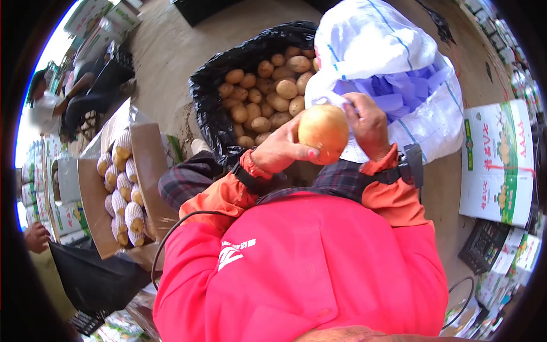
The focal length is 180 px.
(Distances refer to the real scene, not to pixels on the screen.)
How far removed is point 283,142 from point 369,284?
212 millimetres

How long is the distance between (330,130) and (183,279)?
0.837 feet

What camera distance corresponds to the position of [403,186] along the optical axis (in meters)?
0.24

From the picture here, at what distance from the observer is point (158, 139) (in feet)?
1.79

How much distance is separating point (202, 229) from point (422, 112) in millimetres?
517

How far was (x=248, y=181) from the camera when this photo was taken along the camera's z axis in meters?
0.28

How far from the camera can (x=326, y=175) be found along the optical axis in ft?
1.58

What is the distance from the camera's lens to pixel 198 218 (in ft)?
0.89

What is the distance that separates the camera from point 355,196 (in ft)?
1.37

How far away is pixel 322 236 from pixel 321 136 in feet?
0.40

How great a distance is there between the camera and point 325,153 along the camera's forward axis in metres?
0.23

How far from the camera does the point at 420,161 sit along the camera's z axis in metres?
0.22

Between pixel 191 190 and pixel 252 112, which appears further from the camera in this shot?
pixel 252 112

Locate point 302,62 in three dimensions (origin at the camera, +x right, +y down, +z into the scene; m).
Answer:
(0.065, -0.373, 0.519)

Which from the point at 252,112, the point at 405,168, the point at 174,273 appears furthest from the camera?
the point at 252,112

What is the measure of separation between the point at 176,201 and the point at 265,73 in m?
0.58

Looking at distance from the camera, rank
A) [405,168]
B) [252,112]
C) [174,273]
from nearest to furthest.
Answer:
[174,273]
[405,168]
[252,112]

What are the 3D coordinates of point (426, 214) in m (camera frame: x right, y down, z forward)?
(0.867, 0.262, 0.773)

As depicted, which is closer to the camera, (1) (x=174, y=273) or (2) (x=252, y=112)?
(1) (x=174, y=273)

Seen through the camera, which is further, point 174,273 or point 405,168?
point 405,168

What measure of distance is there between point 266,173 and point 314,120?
12.1cm

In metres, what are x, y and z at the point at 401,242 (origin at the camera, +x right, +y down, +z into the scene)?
(0.171, 0.105, 0.198)

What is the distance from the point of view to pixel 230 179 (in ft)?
0.91
